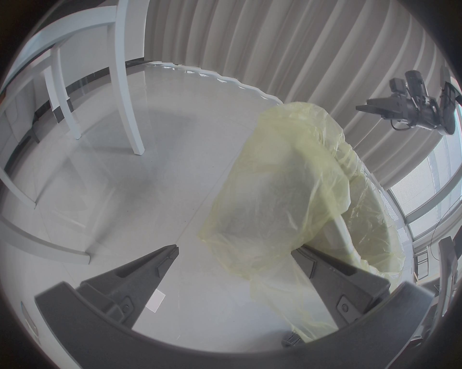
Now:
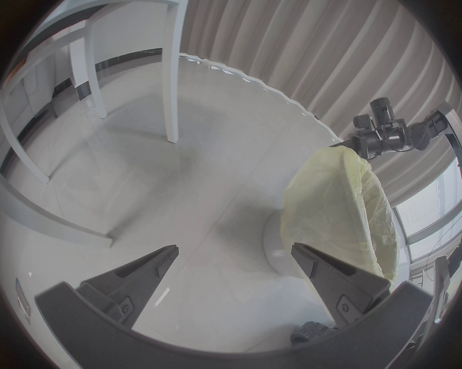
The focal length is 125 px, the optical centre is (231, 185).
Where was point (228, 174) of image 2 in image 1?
[196, 179]
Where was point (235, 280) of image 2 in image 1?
[210, 289]
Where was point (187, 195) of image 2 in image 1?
[154, 206]
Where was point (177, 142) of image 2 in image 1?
[144, 154]
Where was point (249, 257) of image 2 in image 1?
[223, 265]
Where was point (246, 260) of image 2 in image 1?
[220, 268]
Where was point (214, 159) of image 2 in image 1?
[181, 165]
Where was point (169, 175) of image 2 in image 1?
[136, 188]
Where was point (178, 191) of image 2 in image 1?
[145, 203]
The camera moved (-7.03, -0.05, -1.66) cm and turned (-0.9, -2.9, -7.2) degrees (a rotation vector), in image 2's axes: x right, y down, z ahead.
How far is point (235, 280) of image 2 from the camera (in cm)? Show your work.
Match in image 1: (210, 289)
Lens distortion: too large to triangulate
Depth by eye ≈ 23.4 cm
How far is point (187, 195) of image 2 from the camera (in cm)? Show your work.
Match in image 1: (154, 206)
Lens distortion: too large to triangulate
Depth by eye ≈ 29.9 cm
